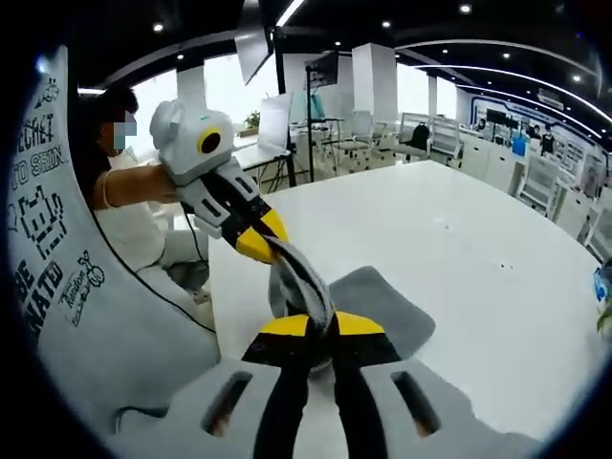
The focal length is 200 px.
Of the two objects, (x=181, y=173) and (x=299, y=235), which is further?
(x=299, y=235)

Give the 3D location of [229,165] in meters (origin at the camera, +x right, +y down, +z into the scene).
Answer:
(-0.101, -0.067, 0.217)

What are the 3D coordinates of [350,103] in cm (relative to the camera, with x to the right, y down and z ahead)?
(85.1, -294.4, 432.4)

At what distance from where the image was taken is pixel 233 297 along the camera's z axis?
1.137ft

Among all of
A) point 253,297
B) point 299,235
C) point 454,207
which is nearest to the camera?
point 253,297

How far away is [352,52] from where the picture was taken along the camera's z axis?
3366 millimetres

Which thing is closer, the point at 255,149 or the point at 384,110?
the point at 255,149

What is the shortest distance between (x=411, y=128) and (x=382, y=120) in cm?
156.3

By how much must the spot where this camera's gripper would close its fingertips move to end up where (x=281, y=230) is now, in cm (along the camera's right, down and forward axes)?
(-4.7, -4.7, 8.1)

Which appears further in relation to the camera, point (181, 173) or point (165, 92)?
point (165, 92)

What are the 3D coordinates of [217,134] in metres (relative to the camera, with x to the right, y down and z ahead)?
(-0.094, -0.085, 0.164)

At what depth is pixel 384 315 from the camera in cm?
29.4

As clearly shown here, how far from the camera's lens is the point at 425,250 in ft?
1.368

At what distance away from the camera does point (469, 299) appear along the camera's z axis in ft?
0.925

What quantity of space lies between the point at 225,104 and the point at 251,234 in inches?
179.32

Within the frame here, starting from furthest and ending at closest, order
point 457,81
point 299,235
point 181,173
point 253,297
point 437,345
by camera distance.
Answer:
1. point 457,81
2. point 299,235
3. point 253,297
4. point 437,345
5. point 181,173

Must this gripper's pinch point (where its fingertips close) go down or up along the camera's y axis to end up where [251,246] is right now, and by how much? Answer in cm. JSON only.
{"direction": "up", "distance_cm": 3.4}

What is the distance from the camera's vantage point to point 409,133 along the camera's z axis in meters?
2.536

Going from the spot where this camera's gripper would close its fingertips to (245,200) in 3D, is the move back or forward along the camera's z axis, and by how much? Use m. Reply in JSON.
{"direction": "forward", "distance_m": 0.079}

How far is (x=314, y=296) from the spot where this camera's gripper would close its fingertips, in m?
0.014

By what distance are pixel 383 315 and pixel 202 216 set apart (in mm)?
297

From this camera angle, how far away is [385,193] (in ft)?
2.218

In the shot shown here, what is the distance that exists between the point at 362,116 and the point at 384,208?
3.174 m

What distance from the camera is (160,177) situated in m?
0.184

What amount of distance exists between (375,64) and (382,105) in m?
0.966

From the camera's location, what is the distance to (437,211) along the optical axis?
552 mm

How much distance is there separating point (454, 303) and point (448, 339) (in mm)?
79
